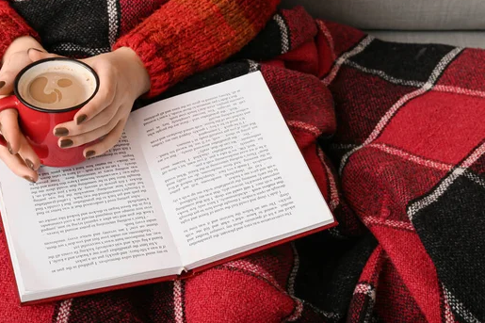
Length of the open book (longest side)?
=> 28 centimetres
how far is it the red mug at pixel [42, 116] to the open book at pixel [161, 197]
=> 14 centimetres
